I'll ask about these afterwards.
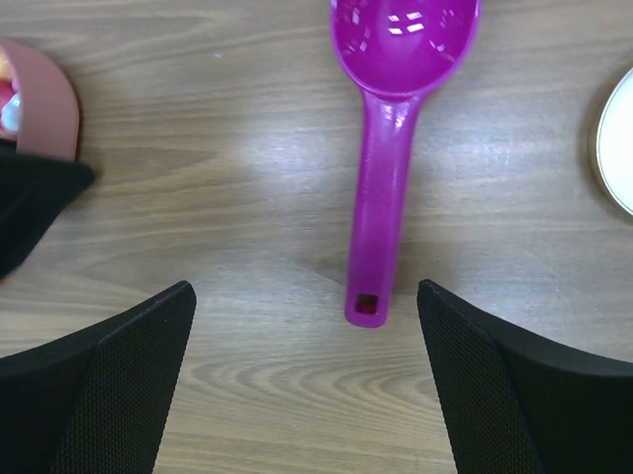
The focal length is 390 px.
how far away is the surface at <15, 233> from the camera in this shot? 0.186m.
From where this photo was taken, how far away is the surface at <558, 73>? 0.180m.
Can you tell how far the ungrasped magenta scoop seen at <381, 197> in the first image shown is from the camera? 0.171m.
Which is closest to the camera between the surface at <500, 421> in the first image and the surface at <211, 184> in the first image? The surface at <500, 421> in the first image.
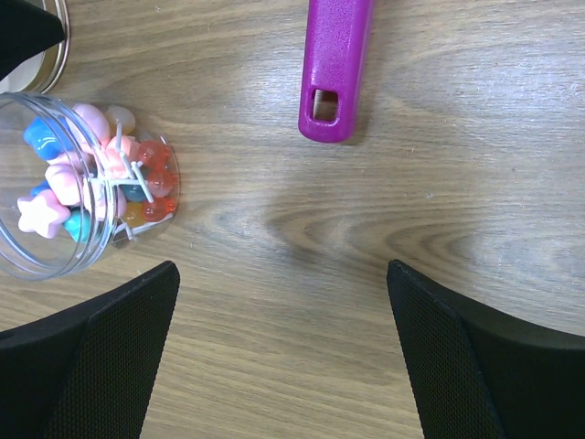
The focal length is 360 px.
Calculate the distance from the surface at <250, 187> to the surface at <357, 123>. 0.062m.
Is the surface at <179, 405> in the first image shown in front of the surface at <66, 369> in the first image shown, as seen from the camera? No.
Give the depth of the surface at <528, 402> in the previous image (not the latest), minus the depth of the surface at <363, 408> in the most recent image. -0.125m.
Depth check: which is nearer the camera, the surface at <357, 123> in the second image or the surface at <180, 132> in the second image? The surface at <357, 123> in the second image.
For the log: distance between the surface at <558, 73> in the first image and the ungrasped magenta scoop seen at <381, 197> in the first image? 0.104m.
